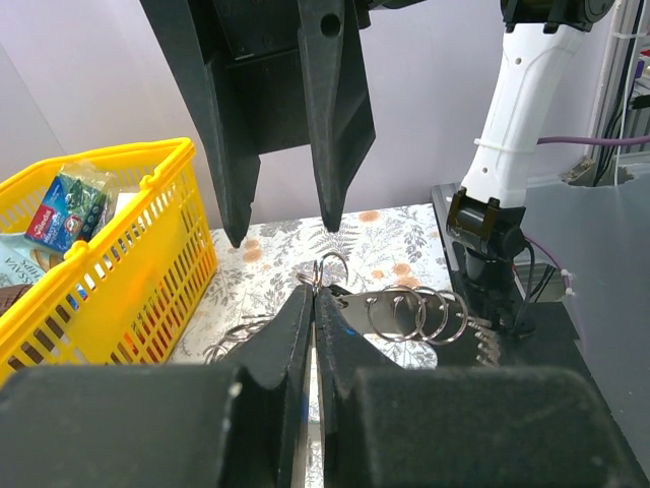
What is the distance between the camera and the spot at pixel column 264, row 127? A rough figure will do.
Looks like 21 centimetres.
How far back from the lens is the spot at pixel column 429, row 190? A rough figure will do.
82 centimetres or so.
distance camera the spot at pixel column 40, row 352
A rough figure will do.
It's roughly 37 centimetres from the lens.
Would you say the spot at pixel column 91, row 270 lies more than 50 centimetres from where the camera is? True or false?
False
How much distance separates the camera from the spot at pixel column 328, row 50? A rough figure will do.
16 centimetres, roughly.
Camera-to-spot at pixel column 429, row 26 range? A rough figure will do.
Roughly 65 centimetres.
